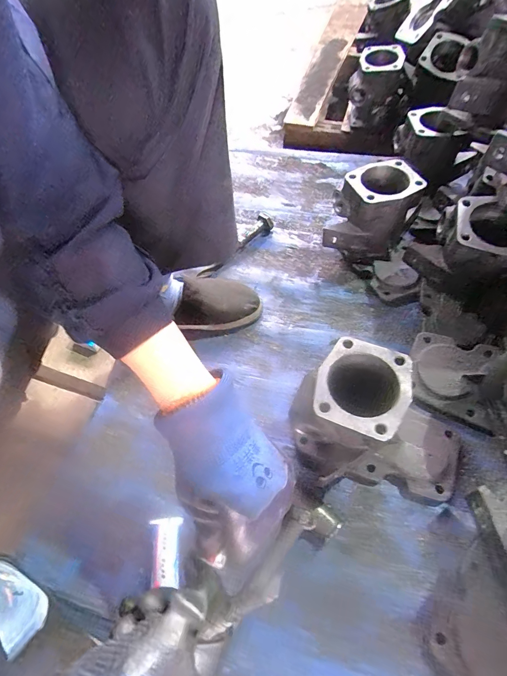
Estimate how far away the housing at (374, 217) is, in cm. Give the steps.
Endpoints: (401, 159), (347, 260)
Real size ≈ 18.9 cm
Size in the image = √((401 − 347)² + (260 − 159)²) = 115 px
Focal length ≈ 360 px
Depth = focal length × real size / size in the image = 360 × 18.9 / 115 = 59.2 cm
